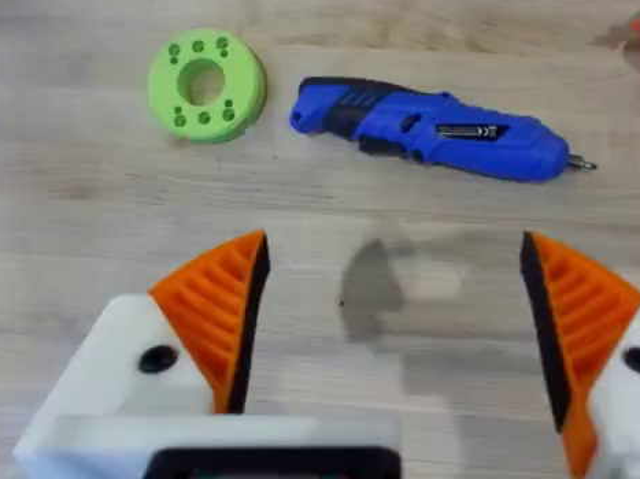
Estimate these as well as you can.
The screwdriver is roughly 51 mm across.
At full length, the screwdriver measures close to 204 mm.
